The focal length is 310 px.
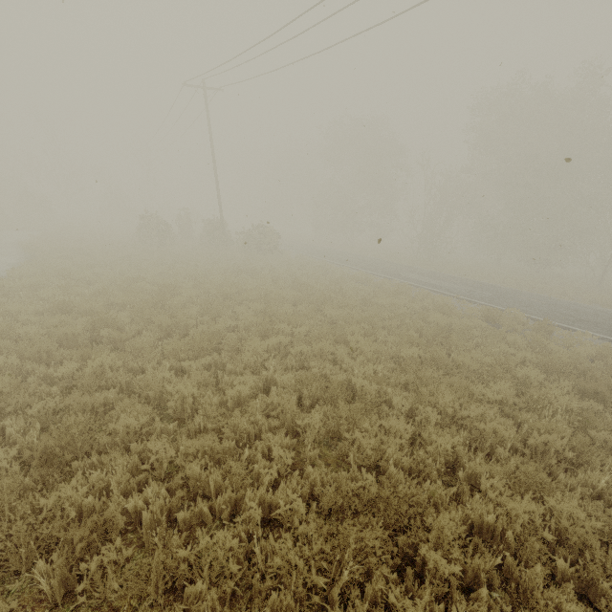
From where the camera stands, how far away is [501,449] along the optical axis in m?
5.10

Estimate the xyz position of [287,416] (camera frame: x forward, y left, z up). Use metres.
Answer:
(5.24, 0.32, -1.89)

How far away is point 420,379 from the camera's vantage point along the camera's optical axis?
6699 millimetres

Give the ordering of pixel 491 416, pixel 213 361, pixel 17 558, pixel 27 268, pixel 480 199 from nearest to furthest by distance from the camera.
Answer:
pixel 17 558 → pixel 491 416 → pixel 213 361 → pixel 27 268 → pixel 480 199

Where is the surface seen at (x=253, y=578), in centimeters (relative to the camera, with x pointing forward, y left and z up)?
(316, 54, -281)

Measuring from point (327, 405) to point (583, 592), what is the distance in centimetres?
387

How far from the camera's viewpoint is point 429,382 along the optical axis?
6.27m

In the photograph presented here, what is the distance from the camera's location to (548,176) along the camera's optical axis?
1013 inches

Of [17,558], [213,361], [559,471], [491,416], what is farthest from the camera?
[213,361]

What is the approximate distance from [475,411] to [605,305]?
19647 mm

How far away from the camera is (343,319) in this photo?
10391 millimetres

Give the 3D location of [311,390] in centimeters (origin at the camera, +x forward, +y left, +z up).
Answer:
(609, -10, -168)

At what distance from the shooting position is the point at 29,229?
29672mm

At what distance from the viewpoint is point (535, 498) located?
4359mm

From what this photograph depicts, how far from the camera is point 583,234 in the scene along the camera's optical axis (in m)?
27.5

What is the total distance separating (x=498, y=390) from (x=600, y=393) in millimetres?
2407

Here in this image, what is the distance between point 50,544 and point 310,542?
2.66m

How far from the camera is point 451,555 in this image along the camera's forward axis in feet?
10.7

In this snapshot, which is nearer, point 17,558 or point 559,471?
point 17,558

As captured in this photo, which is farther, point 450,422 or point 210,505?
point 450,422

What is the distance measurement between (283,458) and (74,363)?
4.88 metres

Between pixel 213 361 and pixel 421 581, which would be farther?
pixel 213 361
